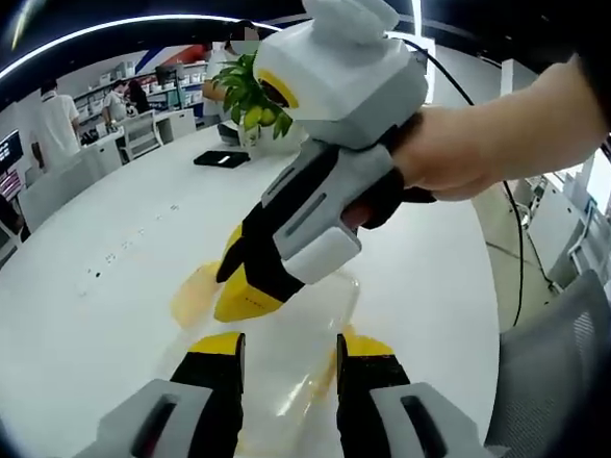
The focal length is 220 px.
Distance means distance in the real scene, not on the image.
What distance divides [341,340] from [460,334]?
0.204 metres

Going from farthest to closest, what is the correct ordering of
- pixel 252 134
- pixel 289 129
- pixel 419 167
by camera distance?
pixel 252 134, pixel 289 129, pixel 419 167

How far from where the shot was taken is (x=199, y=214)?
36.8 cm

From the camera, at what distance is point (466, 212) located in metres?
0.410

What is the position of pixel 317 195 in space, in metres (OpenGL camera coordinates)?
(0.006, 0.016, -0.103)

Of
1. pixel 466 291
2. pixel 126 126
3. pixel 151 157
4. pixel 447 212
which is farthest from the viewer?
pixel 126 126

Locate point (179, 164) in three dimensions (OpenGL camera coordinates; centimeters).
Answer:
(-38.5, 20.0, -57.9)

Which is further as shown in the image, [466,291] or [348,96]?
[466,291]

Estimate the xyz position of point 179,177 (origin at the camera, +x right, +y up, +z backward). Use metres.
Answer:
(-0.332, 0.139, -0.505)

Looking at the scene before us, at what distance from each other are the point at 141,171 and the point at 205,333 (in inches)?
25.78

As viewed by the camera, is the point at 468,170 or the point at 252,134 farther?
the point at 252,134

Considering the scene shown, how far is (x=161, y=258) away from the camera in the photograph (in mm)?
279

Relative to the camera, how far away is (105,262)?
0.258 metres

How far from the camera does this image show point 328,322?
22.0 centimetres

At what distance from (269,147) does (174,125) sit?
2670 millimetres

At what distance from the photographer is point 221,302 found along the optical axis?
0.115 m

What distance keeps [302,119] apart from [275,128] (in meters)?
0.457

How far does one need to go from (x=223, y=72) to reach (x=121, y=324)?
0.599 meters

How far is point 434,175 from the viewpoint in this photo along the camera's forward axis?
8.8cm

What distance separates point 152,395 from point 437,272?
337mm

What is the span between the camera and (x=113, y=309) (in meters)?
0.197

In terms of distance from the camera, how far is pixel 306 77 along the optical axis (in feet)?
0.225

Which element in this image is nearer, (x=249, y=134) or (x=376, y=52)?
(x=376, y=52)
